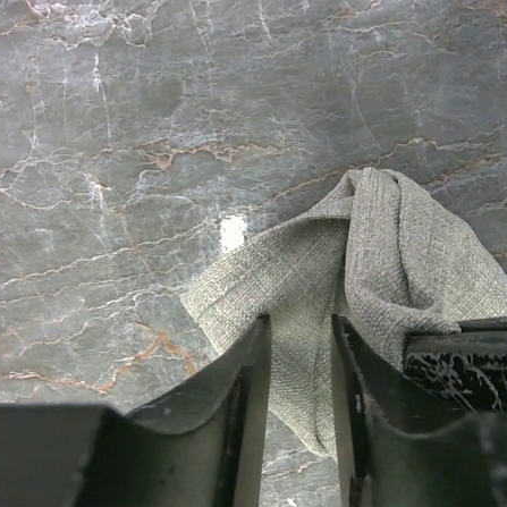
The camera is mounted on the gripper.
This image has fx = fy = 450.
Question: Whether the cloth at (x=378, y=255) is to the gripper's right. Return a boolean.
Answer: true

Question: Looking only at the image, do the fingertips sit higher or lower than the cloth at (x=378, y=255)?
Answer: lower

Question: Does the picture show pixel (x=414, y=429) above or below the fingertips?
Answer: below

